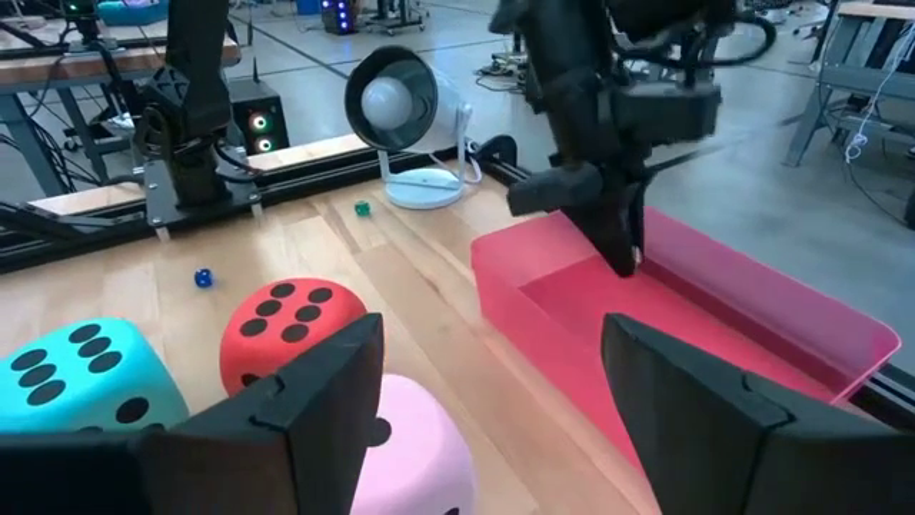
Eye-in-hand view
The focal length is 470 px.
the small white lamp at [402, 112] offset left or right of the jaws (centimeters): left by 7.1
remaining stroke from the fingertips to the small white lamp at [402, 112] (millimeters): 441
